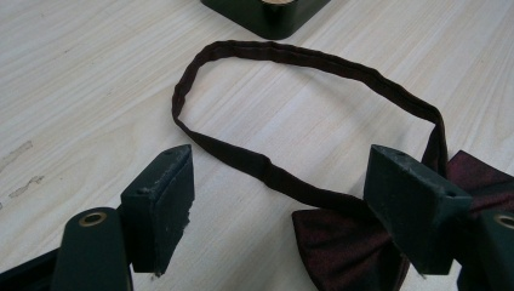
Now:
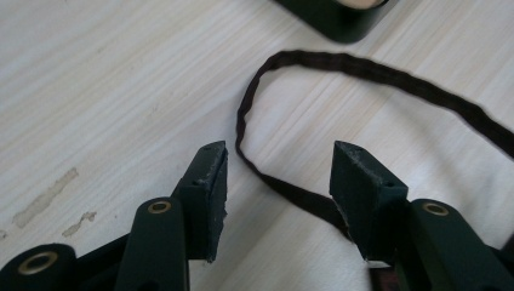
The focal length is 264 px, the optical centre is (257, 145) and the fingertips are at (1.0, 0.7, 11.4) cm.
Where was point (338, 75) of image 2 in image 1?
[268, 63]
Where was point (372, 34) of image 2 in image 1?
[299, 32]
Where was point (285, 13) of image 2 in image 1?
[227, 19]
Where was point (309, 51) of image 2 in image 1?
[240, 40]
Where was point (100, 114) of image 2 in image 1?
[59, 98]
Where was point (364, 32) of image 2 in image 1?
[290, 30]
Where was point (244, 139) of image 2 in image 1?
[183, 112]
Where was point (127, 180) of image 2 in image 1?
[77, 148]
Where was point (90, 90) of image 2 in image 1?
[54, 80]
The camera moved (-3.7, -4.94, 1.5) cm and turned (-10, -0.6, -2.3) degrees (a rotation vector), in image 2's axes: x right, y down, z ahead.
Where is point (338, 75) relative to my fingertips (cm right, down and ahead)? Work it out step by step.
In image 1: (268, 63)
Lens distortion: small
With the camera's turn undone = (268, 63) rotated by (10, 0.6, 2.3) degrees = (276, 10)
Shift in y = 10 - 75 = -65 px
Pixels from centre = 10 - 145 = -135 px
Depth = (focal length · move down - pixels from centre · move ahead) / shift = (264 · (-4.94) - (-135) · 1.5) / (-65) = (-1304.16 - (-202.5)) / (-65) = -1101.66 / (-65) = 16.9 cm
Right of the camera = (x - centre x) · depth / focal length = (338 - 257) · 16.9 / 264 = 5.2 cm
Down from the camera = (y - centre y) · depth / focal length = (75 - 145) · 16.9 / 264 = -4.5 cm
From the fingertips = (right, down, depth) - fingertips = (5.2, -4.5, 16.9) - (1.0, 0.7, 11.4) = (4.2, -5.2, 5.5) cm
Between the fingers? no
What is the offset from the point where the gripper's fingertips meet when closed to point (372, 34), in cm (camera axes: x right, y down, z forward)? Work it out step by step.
In image 1: (299, 32)
Lens distortion: small
With the camera's turn undone = (299, 32) rotated by (10, 0.6, 2.3) degrees = (312, -26)
Shift in x = 312 - 372 = -60 px
Pixels from centre = 312 - 257 = 55 px
Depth = (focal length · move right - pixels from centre · move ahead) / shift = (264 · (-3.7) - 55 · 1.5) / (-60) = (-976.8 - 82.5) / (-60) = -1059.3 / (-60) = 17.7 cm
Right of the camera = (x - centre x) · depth / focal length = (372 - 257) · 17.7 / 264 = 7.7 cm
Down from the camera = (y - centre y) · depth / focal length = (34 - 145) · 17.7 / 264 = -7.4 cm
From the fingertips = (right, down, depth) - fingertips = (7.7, -7.4, 17.7) - (1.0, 0.7, 11.4) = (6.7, -8.1, 6.3) cm
Between the fingers? no
